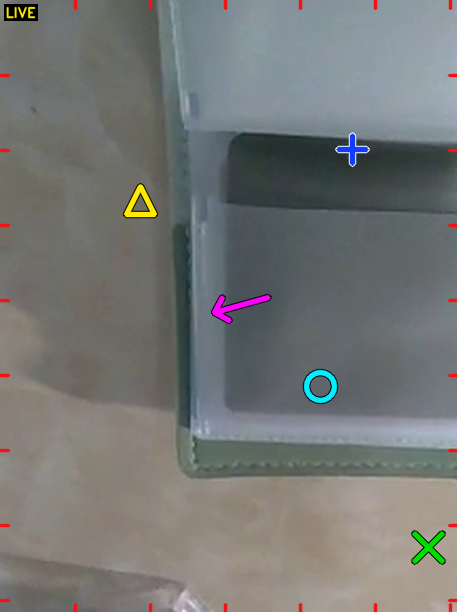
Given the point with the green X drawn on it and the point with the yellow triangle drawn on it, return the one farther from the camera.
the point with the green X drawn on it
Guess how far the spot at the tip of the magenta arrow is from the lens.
roughly 148 mm
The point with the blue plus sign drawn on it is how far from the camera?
roughly 128 mm
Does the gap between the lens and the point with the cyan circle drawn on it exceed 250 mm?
no
